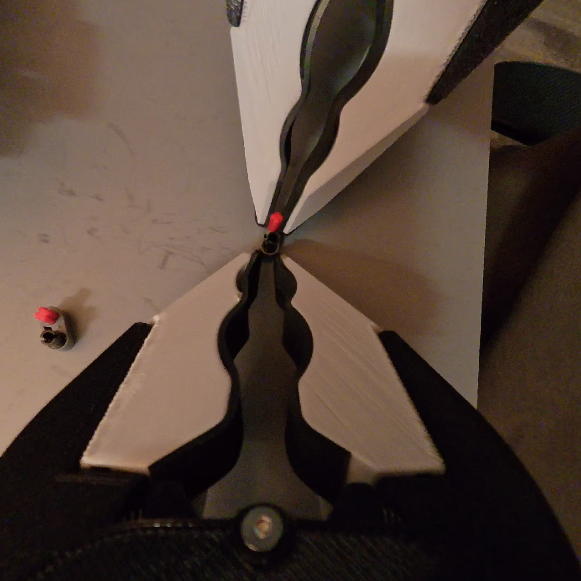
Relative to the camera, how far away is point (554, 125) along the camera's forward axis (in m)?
0.343

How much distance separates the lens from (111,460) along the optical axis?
6.2 centimetres

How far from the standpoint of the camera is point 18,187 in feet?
0.446

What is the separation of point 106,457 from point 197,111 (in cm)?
14.9

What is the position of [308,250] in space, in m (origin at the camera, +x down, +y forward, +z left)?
(-0.018, 0.162, -0.007)

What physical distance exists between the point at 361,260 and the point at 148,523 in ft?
0.444

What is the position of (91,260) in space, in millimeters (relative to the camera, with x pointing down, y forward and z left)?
(-12, 137, 77)

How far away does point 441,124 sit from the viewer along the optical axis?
0.197 meters

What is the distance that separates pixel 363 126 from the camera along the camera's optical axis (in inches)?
4.60

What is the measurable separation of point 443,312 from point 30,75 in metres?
0.204

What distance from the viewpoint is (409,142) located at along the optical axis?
190 millimetres

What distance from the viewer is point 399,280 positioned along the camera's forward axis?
17.0 centimetres

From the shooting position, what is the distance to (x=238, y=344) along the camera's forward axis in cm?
9.8

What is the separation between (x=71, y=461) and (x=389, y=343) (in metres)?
0.072

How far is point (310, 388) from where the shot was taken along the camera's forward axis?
0.079m

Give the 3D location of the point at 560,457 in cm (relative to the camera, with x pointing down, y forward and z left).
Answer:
(6.9, 15.8, -11.1)
